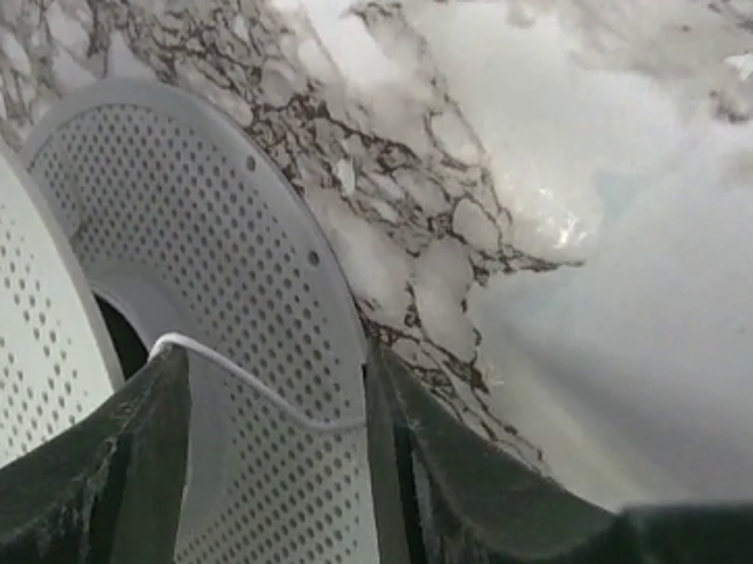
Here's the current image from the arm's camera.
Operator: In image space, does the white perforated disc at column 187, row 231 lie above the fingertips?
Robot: Yes.
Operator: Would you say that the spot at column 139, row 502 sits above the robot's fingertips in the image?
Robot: No.
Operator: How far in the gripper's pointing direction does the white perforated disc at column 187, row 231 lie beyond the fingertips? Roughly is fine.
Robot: Looks like 7 cm.
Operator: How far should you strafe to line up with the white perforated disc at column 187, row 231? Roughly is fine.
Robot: For the white perforated disc at column 187, row 231: 3 cm left.
